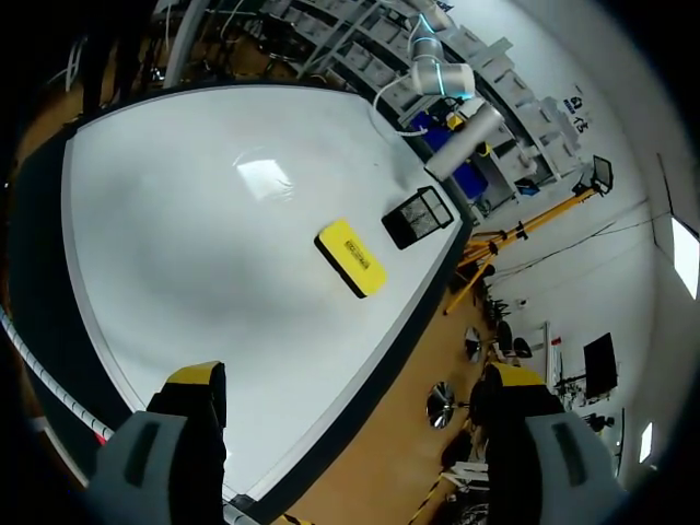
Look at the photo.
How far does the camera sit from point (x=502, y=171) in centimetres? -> 149.0 cm
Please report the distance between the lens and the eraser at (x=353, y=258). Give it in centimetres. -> 31.2 cm
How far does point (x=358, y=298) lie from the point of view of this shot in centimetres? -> 32.2 cm
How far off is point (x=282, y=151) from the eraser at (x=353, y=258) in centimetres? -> 22.3 cm
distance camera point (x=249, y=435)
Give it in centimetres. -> 16.8 cm
